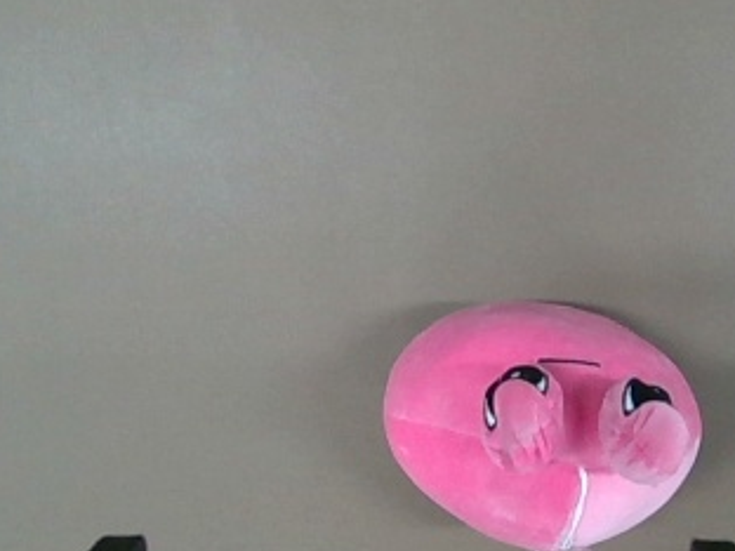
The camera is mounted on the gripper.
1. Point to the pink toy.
543,422
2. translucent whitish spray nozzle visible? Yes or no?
No.
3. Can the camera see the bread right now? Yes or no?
No.
